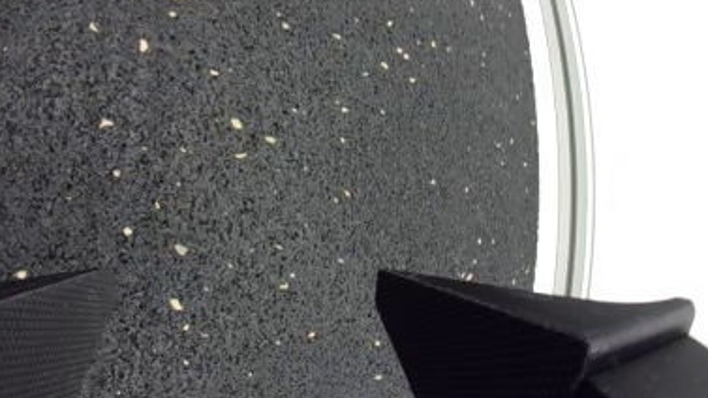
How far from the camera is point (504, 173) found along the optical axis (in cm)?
34.5

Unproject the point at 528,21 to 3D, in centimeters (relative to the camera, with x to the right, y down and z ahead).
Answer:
(20.9, -19.1, 42.9)

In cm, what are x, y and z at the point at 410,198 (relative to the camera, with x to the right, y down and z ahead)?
(3.6, 0.0, 27.3)

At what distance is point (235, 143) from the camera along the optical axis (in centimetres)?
19.9

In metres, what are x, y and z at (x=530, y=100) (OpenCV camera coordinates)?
(0.176, -0.090, 0.385)

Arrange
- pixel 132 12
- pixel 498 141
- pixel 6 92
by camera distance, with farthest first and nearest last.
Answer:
pixel 498 141 → pixel 132 12 → pixel 6 92

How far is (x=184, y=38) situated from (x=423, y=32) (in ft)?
0.57

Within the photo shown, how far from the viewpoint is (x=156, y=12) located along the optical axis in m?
0.17

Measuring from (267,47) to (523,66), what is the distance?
0.28 m

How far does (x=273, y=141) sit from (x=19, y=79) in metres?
0.13

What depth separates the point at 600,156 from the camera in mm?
452

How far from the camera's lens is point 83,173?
0.15 metres

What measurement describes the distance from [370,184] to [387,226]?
0.03 m

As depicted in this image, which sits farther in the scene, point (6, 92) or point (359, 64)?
point (359, 64)

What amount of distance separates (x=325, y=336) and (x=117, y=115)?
160 millimetres

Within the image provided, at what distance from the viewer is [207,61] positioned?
0.623 ft

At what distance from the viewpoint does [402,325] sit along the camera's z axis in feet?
0.31

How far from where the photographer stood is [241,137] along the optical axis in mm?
201

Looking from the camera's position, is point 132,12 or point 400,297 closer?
point 400,297

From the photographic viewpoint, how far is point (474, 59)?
327mm

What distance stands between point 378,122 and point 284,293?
11.5 cm

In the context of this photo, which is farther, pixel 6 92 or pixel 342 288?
pixel 342 288

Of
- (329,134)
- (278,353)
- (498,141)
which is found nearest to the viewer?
(278,353)
